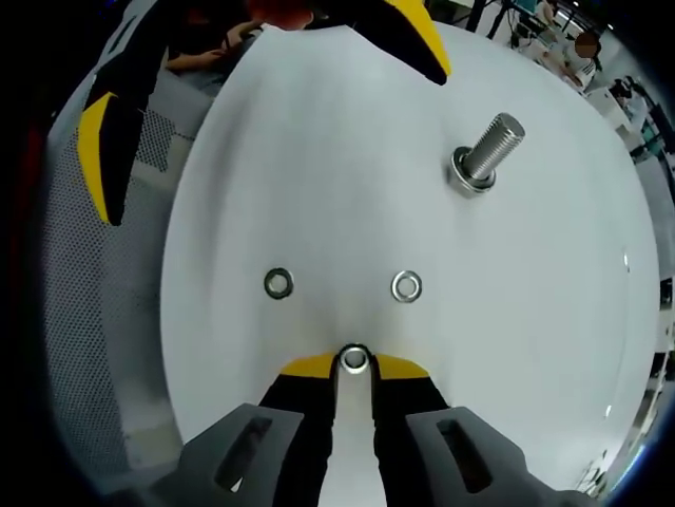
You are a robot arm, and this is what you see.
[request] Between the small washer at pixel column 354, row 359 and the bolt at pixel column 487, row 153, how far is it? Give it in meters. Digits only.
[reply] 0.147
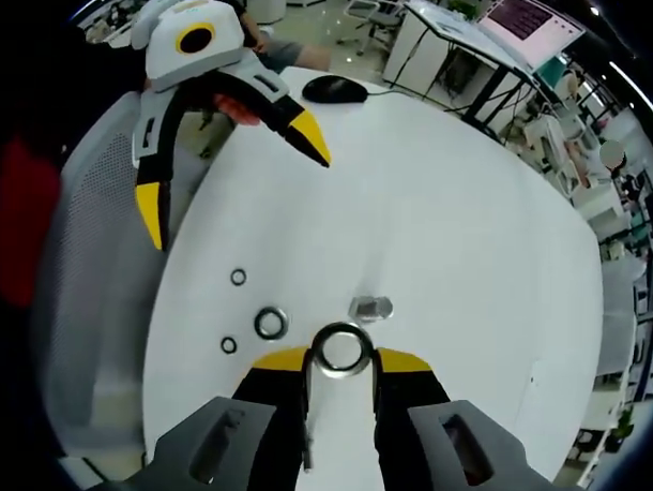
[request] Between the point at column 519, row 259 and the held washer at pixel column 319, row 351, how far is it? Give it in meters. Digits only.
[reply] 0.374
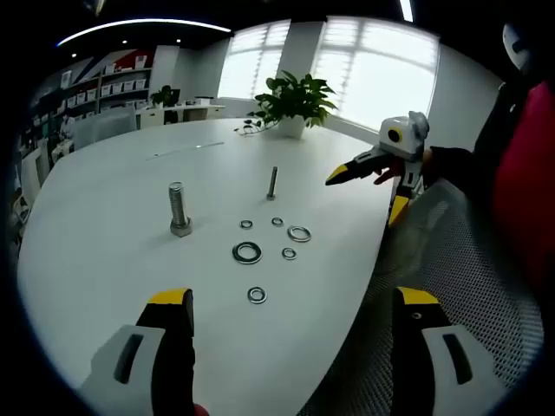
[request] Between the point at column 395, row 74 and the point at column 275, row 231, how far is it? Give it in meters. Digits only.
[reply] 2.597
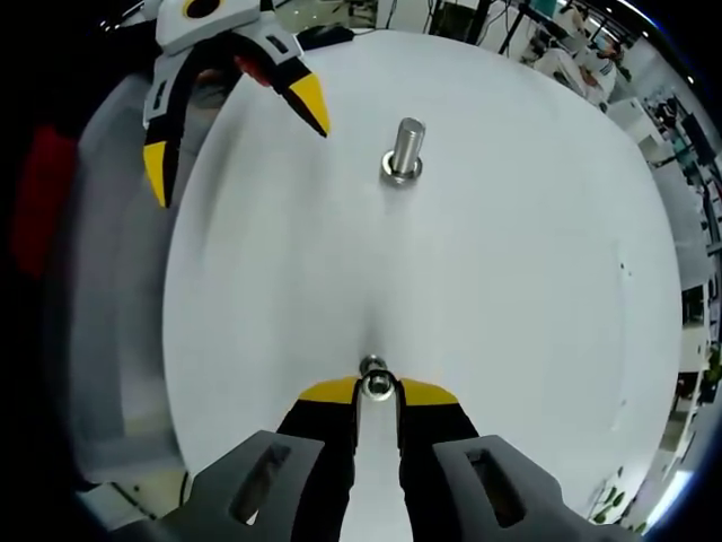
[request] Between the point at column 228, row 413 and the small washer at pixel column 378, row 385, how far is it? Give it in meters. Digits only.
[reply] 0.152
